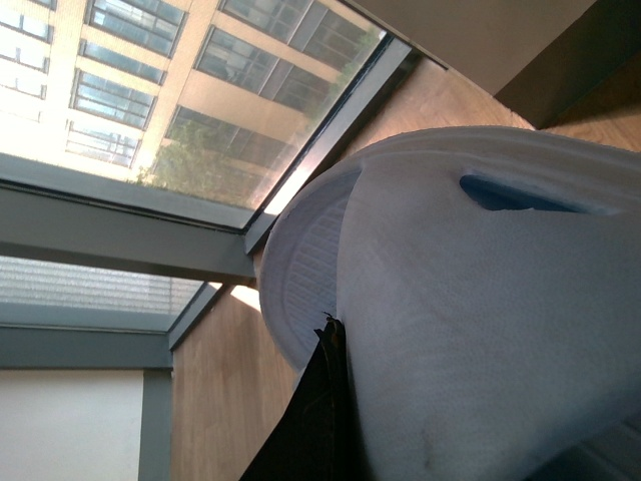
The z-distance from the camera to the spot at <373, 437> is 68 millimetres.
The z-distance from the camera to the spot at <357, 289> is 87 millimetres.
The distance of the spot at <276, 232> from the spot at <453, 237> is about 71 millimetres.
In this photo, of the spot at <474, 342> and the spot at <276, 232>, the more distant one is the spot at <276, 232>.
